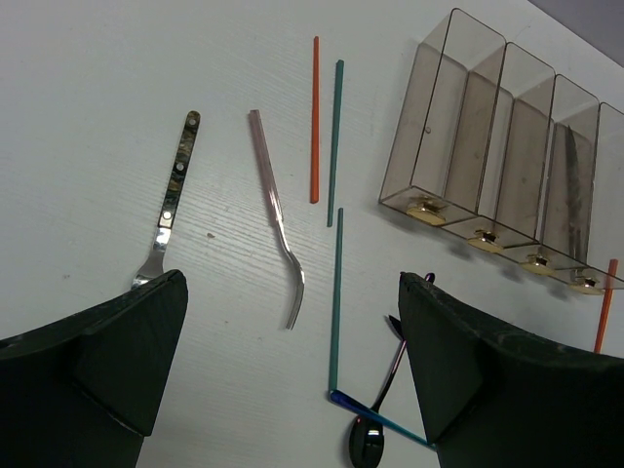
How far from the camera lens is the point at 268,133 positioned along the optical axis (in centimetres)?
38.4

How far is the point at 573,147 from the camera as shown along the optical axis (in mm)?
534

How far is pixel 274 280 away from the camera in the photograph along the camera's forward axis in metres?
0.364

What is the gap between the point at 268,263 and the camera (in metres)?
0.365

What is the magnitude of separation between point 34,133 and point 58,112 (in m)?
0.026

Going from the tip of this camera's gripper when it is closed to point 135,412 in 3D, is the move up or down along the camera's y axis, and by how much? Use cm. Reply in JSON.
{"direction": "down", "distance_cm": 3.2}

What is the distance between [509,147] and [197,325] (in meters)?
0.439

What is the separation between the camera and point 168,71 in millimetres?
359

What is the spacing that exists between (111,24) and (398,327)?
40.1 cm

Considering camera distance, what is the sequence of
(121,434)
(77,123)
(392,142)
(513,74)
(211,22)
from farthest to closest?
(513,74) → (392,142) → (211,22) → (77,123) → (121,434)

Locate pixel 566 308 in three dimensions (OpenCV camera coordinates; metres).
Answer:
(0.337, 0.091, 0.486)

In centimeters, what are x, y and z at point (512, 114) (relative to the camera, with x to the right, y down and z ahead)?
(27.6, -16.4, 50.5)

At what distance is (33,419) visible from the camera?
0.068 meters

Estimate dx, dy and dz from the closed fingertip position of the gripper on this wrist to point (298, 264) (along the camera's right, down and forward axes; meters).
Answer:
(0.000, 0.009, 0.223)

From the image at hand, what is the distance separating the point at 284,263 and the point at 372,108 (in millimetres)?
205

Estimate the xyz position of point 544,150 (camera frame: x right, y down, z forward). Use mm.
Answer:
(326, -118, 515)

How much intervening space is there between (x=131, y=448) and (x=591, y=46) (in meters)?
0.771

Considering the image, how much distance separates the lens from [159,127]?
349 millimetres

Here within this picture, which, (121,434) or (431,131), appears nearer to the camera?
(121,434)

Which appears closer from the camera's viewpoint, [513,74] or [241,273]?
[241,273]

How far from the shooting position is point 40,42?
0.327m

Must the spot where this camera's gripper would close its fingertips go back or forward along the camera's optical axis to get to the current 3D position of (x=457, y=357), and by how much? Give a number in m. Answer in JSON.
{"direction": "back", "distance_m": 0.059}

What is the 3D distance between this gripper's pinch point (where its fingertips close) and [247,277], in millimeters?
214

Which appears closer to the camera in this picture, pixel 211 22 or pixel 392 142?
pixel 211 22

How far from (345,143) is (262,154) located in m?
0.095

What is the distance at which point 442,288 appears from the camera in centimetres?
42.7

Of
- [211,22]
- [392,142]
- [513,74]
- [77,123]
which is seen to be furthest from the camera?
[513,74]
